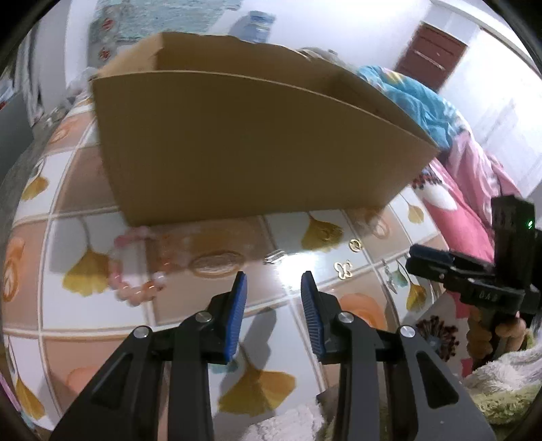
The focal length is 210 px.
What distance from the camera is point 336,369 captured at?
0.128 meters

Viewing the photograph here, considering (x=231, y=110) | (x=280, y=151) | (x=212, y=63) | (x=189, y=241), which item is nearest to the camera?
(x=231, y=110)

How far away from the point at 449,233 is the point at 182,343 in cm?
43.6

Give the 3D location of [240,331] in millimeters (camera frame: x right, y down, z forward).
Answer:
(-20, 68, 126)

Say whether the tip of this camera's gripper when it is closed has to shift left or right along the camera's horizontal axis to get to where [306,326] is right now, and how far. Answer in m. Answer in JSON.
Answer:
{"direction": "right", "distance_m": 0.026}

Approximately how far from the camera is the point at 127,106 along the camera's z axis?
0.205 ft

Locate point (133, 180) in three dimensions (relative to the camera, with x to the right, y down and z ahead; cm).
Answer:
(-8.0, -2.8, 10.0)

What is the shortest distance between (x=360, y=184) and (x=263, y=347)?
0.539 feet

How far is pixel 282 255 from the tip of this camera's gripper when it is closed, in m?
0.041

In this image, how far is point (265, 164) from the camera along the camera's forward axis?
12.5 cm

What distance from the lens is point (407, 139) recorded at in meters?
0.135

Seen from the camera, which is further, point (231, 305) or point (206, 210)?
point (206, 210)

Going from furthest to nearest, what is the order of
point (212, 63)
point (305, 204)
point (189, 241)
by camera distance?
1. point (212, 63)
2. point (305, 204)
3. point (189, 241)

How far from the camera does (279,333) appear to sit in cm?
13.2

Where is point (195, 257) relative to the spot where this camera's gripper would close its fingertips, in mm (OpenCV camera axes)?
(-55, -14, 13)

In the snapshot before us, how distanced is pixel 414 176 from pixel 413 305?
15.2 cm

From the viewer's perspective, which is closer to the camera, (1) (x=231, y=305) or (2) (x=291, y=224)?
(1) (x=231, y=305)

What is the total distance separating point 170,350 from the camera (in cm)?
6.3

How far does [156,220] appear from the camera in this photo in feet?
0.457

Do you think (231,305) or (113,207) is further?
(113,207)

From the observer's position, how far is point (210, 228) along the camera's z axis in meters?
0.160

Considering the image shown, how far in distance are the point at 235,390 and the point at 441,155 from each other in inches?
32.51

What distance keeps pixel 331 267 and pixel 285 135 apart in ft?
0.391

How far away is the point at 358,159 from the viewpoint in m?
0.146

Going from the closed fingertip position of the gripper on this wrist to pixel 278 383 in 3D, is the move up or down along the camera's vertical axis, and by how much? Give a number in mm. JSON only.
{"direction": "down", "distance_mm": 69}

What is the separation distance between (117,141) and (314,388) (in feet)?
0.639

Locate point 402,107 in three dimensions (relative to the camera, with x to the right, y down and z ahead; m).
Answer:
(0.479, -0.444, 0.554)
